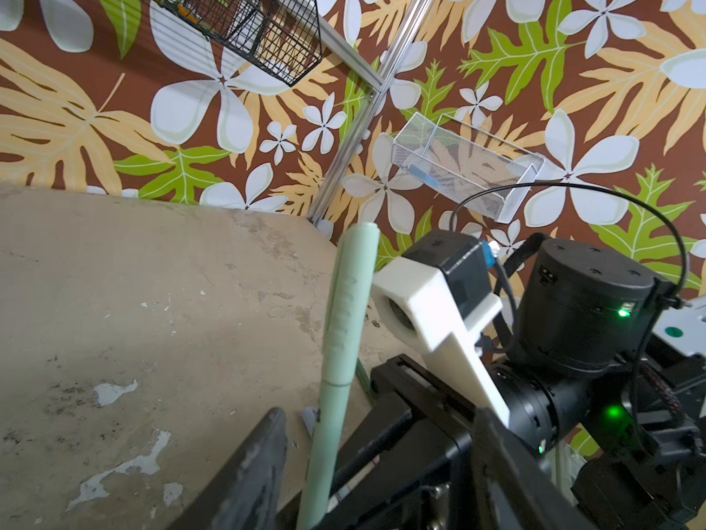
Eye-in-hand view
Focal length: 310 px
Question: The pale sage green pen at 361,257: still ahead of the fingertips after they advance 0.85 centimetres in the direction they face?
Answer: yes

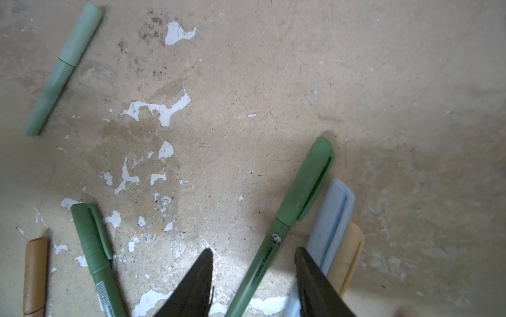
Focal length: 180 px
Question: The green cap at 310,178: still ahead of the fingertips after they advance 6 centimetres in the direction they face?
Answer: no

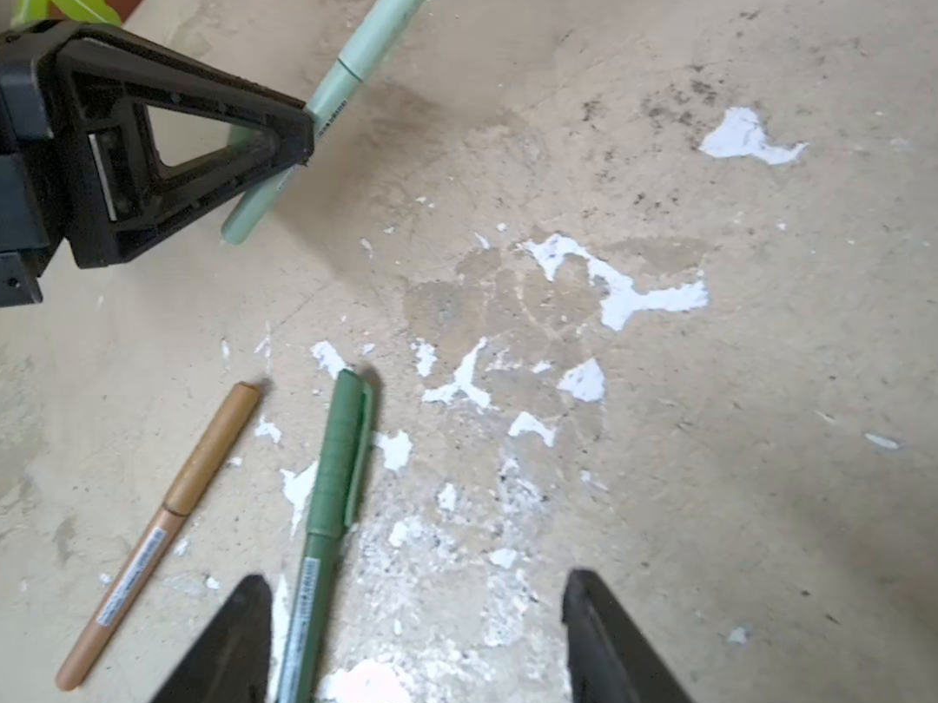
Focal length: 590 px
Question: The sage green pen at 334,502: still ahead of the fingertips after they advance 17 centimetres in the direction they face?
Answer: no

